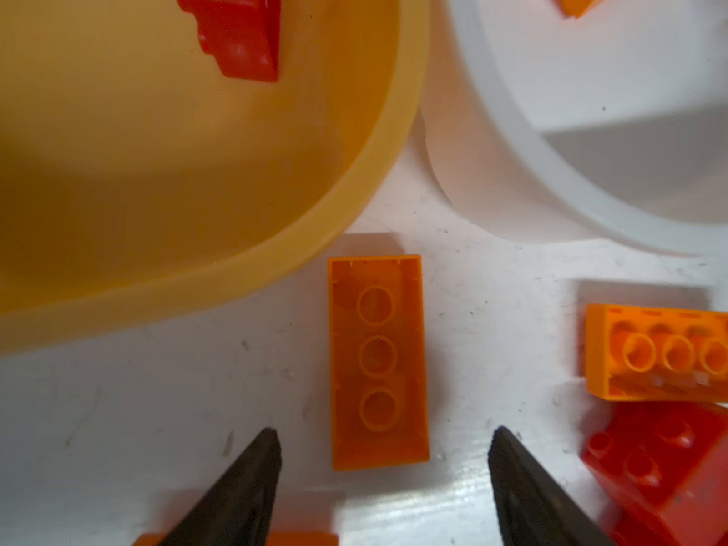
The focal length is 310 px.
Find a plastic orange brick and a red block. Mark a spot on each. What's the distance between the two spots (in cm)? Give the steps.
Plastic orange brick: at (380, 433), depth ~ 10.2 cm
Red block: at (237, 25), depth ~ 9.2 cm
Difference in the image plane ~ 12.7 cm
Depth difference = 10.2 - 9.2 = 1.0 cm
Total distance = sqrt(difference in the image plane**2 + depth difference**2) = sqrt(12.7**2 + 1.0**2) = 12.7 cm
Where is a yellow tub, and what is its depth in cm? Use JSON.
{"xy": [149, 183], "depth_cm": 10.8}
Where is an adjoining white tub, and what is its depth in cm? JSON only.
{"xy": [631, 123], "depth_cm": 12.9}
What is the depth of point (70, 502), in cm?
10.1
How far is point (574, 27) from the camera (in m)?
0.130
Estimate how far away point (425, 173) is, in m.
0.122
